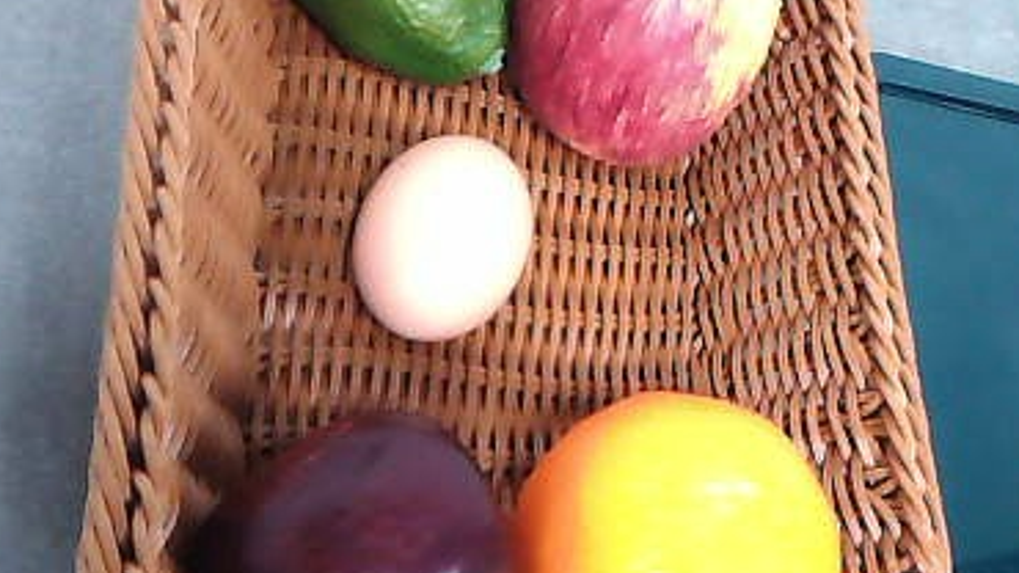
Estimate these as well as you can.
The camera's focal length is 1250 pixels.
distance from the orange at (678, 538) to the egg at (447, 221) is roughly 98 mm
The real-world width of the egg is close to 44 mm.
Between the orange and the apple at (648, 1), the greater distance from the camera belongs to the apple.
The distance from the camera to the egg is 307 mm.
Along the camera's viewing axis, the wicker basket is 365 mm out.
